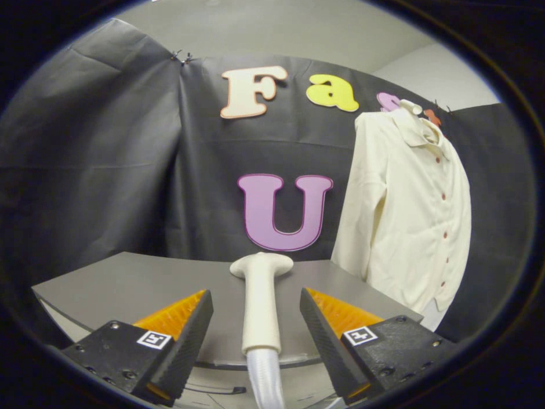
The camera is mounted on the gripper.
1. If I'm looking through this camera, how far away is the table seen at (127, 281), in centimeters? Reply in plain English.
The camera sees the table seen at (127, 281) at a depth of 21.1 cm.
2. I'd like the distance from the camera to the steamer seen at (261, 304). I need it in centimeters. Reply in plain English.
The depth of the steamer seen at (261, 304) is 15.7 cm.
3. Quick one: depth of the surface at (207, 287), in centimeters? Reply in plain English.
In this image, the depth of the surface at (207, 287) is roughly 24.4 cm.
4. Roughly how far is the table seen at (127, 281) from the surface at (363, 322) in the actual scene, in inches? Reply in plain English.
distance from the table seen at (127, 281) to the surface at (363, 322) is roughly 12.4 in
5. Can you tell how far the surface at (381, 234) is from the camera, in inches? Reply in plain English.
In camera coordinates, the surface at (381, 234) has a depth of 11.2 in.
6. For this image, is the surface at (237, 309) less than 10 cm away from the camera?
no
